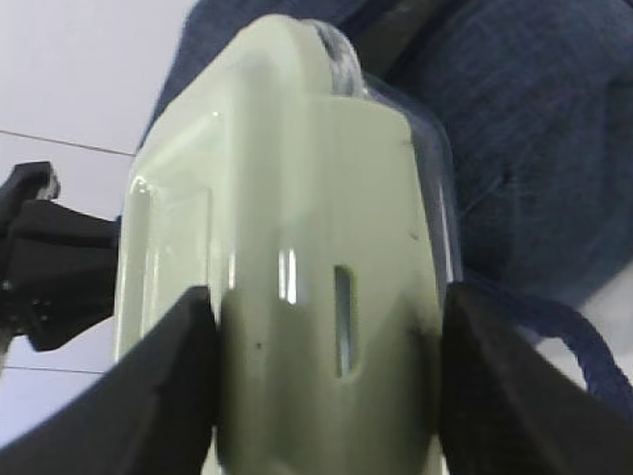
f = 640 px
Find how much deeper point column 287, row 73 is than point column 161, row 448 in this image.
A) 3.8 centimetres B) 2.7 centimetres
B
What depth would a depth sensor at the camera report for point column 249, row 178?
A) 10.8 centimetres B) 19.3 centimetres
A
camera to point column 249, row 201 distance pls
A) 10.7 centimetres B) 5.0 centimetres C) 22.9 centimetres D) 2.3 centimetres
A
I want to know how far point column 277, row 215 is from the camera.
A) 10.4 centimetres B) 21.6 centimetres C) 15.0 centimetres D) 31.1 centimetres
A
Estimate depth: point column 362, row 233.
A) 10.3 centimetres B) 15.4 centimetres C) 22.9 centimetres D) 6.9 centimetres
A
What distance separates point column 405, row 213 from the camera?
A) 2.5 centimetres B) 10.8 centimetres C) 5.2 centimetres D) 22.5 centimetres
B
